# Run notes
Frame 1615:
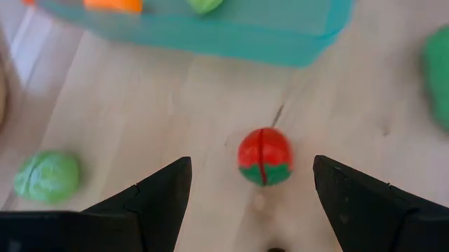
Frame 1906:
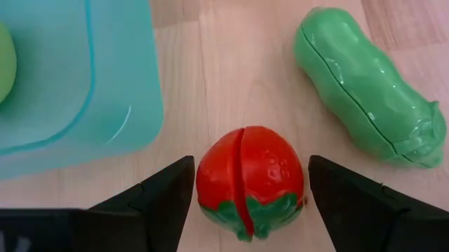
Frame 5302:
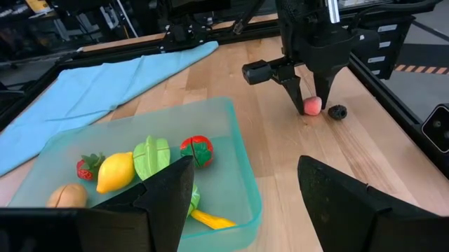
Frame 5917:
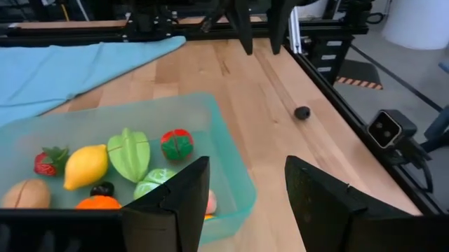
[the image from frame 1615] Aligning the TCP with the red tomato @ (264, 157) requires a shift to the right.
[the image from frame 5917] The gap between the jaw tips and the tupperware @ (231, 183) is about 18.7 centimetres.
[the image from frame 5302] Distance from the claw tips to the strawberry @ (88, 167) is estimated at 28.3 centimetres.
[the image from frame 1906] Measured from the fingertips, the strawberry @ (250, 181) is 2.6 centimetres away.
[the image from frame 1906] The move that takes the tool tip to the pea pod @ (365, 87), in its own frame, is 4.3 centimetres right, 4.1 centimetres up and 0.9 centimetres back.
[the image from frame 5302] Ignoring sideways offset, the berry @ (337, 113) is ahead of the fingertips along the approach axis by 22.3 centimetres.
